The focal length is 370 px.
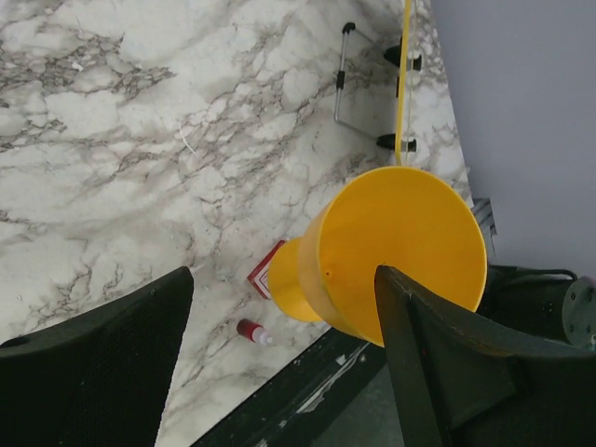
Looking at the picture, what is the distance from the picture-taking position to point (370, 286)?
0.232 meters

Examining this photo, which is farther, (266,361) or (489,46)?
(489,46)

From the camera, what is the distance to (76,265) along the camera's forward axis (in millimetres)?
330

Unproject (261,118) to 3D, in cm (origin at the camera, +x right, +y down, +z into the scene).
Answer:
(-5.0, -13.6, 45.2)

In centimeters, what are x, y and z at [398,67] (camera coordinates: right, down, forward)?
(16.6, -27.7, 62.5)

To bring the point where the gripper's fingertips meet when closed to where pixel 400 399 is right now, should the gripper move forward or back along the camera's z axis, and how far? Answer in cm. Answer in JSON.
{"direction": "back", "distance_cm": 3.4}

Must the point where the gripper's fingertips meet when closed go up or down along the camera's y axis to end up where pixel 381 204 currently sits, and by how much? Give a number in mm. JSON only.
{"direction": "up", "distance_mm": 31}

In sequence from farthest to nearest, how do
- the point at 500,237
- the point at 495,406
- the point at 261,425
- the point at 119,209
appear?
1. the point at 500,237
2. the point at 261,425
3. the point at 119,209
4. the point at 495,406

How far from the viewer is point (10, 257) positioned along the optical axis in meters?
0.300

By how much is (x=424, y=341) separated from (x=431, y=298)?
0.015m

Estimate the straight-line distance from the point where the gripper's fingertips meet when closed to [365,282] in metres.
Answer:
0.099

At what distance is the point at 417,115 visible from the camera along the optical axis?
0.667 m

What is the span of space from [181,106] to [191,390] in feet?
1.014

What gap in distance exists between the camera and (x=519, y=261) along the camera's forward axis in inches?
32.70

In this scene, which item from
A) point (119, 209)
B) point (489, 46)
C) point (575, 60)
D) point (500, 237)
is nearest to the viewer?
point (119, 209)

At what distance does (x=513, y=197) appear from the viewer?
781mm

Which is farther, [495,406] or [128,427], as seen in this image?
[128,427]

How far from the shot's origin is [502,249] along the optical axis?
0.849 metres

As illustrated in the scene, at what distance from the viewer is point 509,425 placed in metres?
0.060

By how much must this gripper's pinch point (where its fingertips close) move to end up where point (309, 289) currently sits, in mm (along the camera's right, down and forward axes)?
(11, 11, 30)

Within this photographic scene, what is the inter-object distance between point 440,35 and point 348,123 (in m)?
0.371

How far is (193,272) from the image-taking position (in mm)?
400

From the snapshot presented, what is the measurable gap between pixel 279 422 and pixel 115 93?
1.408 feet

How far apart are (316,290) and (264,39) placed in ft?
1.292

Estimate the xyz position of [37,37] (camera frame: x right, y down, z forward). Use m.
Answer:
(-0.227, -0.164, 0.310)

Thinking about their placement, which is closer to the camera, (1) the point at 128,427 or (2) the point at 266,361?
(1) the point at 128,427

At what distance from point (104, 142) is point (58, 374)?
331 mm
